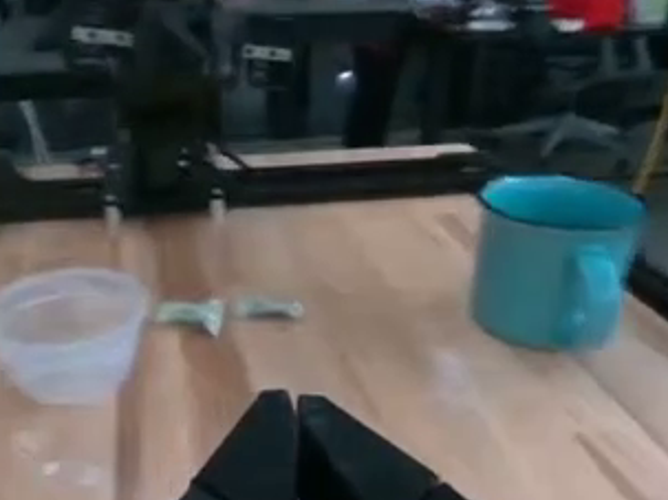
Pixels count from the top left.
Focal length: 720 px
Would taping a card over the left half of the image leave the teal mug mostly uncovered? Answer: yes
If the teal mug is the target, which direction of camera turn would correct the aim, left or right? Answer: right
